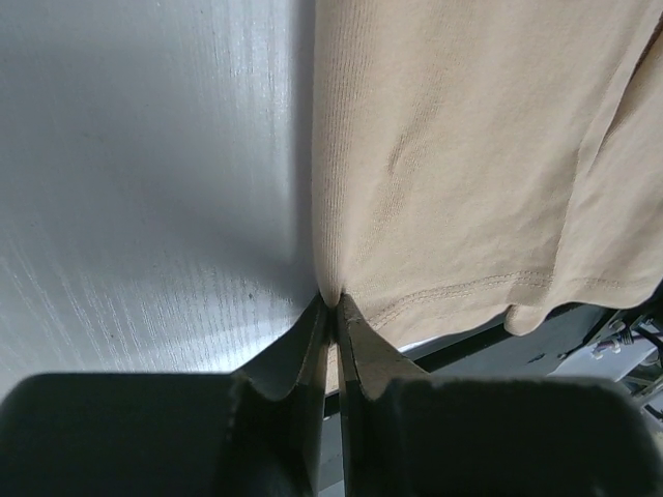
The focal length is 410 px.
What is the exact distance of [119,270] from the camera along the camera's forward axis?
0.342 ft

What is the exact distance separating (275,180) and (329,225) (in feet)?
0.077

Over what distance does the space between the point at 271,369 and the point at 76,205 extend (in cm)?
5.4

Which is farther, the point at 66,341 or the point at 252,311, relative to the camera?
the point at 252,311

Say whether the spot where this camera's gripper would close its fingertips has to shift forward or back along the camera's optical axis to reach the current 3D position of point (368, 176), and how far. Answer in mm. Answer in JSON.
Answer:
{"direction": "back", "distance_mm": 34}

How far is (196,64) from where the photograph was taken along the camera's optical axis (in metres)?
0.078

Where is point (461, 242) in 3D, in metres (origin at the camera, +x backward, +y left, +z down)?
(-0.163, -0.053, -0.005)

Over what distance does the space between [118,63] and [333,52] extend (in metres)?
0.042

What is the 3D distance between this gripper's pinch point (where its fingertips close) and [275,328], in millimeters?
21

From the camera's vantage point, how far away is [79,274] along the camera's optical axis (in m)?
0.100

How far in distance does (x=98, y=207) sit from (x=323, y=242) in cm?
6.0

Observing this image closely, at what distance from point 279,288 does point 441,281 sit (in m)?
0.076

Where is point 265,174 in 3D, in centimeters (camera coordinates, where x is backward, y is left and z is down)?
(-10.3, 1.5, -2.0)

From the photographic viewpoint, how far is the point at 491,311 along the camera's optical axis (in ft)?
0.703

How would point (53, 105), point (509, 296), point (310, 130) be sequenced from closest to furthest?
point (53, 105)
point (310, 130)
point (509, 296)

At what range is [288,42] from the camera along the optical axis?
82 millimetres

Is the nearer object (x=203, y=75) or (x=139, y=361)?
(x=203, y=75)

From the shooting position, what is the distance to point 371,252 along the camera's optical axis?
14.1cm

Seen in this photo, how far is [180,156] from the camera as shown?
90 millimetres

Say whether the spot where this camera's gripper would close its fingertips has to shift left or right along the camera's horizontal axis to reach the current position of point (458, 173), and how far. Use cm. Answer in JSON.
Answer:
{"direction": "right", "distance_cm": 4.5}

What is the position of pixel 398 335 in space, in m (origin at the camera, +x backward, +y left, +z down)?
(-0.192, -0.033, 0.038)

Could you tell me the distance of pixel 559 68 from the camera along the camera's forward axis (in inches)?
4.82

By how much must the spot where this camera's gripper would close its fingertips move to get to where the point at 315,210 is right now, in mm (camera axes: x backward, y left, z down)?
(33, 2, -29)

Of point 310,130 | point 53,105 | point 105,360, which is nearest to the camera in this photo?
point 53,105

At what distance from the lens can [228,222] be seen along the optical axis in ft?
0.354

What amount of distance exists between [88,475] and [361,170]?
0.310 feet

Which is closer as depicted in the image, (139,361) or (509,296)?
(139,361)
